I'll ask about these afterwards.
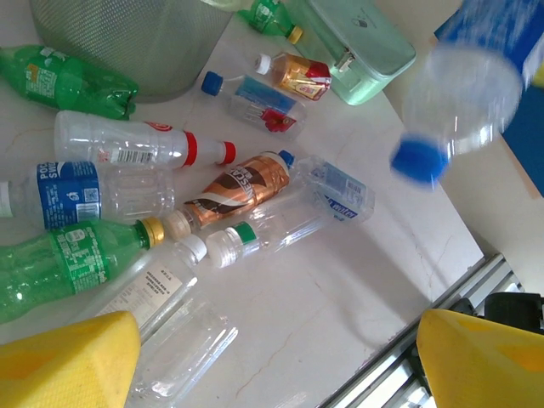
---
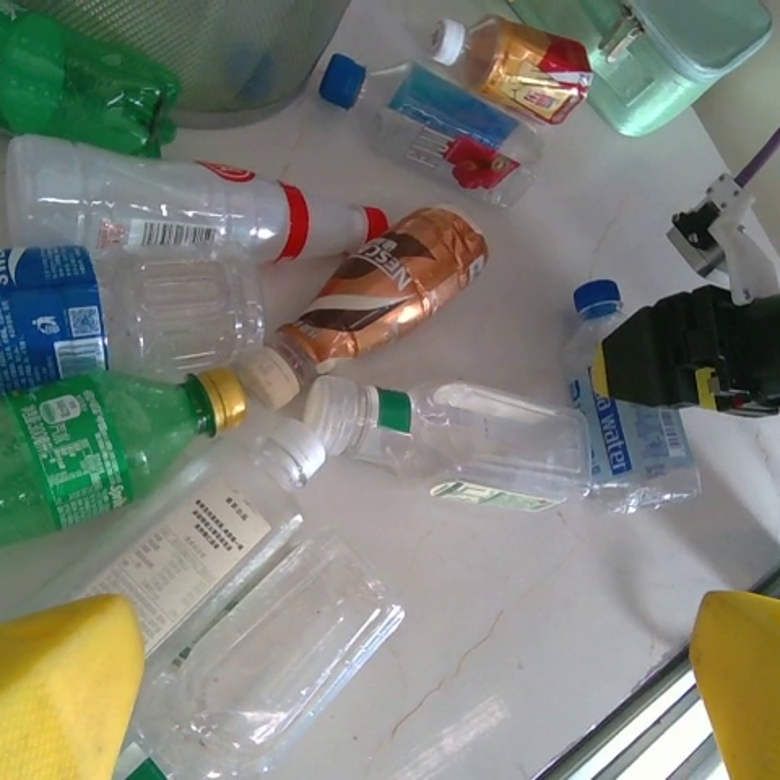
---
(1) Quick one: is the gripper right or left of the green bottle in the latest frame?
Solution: right
